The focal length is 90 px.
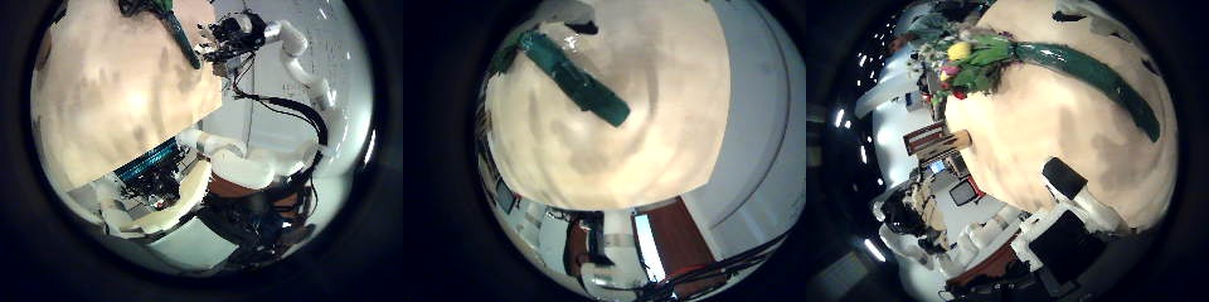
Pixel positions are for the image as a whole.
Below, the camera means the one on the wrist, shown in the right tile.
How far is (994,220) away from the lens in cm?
42.7

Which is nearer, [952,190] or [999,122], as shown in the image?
[999,122]

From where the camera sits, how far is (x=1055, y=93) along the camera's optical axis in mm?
145

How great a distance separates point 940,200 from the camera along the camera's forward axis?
2.02m

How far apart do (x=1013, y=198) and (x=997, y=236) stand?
0.24 m

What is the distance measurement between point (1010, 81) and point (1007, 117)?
9.4 centimetres

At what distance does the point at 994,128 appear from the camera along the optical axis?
1.039 ft

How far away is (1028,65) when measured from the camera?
15.3 centimetres

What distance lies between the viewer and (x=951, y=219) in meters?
1.68

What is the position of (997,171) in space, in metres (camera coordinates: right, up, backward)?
(-0.036, -0.104, -0.424)

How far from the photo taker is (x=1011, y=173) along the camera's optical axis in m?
0.34

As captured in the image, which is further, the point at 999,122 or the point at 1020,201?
the point at 1020,201

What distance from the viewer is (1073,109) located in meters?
0.14

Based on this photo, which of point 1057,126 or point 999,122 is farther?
point 999,122

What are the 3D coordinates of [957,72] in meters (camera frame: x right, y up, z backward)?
(-0.102, 0.165, -0.157)

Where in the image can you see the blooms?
[959, 52]

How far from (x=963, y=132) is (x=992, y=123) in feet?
0.77

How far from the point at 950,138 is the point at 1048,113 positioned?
1.414ft
